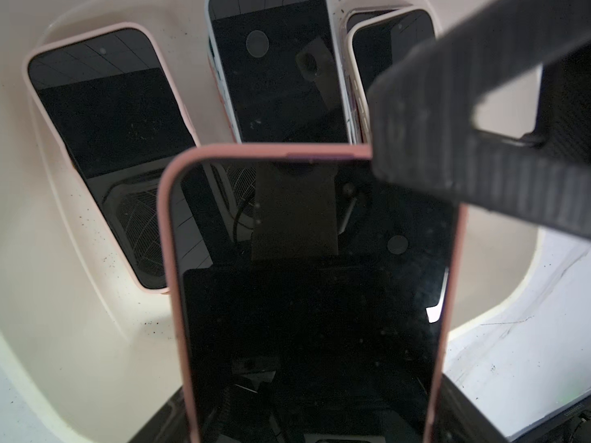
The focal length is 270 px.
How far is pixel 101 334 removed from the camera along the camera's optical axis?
203mm

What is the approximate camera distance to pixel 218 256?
7.2 centimetres

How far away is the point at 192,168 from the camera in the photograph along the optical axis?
0.07m

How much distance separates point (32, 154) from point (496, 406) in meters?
0.52

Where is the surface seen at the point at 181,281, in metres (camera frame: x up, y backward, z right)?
(-0.015, -0.073, -0.030)

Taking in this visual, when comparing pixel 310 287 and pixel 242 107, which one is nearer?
pixel 310 287

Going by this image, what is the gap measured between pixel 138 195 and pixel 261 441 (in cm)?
14.9

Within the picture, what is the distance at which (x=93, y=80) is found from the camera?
162mm

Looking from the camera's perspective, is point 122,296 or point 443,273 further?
point 122,296

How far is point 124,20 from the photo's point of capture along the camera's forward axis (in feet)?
0.63

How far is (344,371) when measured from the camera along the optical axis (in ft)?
0.25

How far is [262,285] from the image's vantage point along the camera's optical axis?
0.241 feet

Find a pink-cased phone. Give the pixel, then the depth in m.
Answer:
(306, 302), 0.075 m

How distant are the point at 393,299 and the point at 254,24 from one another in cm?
16.3

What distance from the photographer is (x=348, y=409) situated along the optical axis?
7.9 centimetres

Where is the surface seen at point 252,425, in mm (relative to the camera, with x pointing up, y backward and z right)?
(-59, -82, -13)

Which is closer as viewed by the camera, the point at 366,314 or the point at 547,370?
the point at 366,314

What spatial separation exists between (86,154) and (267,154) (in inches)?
6.09
